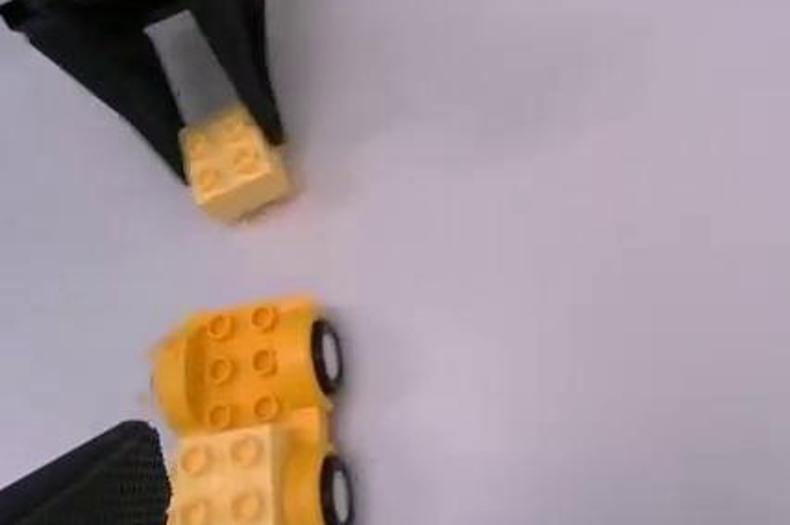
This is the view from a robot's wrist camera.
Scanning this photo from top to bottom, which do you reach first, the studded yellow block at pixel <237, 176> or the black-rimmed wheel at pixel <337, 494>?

The studded yellow block.

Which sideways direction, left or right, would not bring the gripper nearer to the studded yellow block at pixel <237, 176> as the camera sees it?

Right.

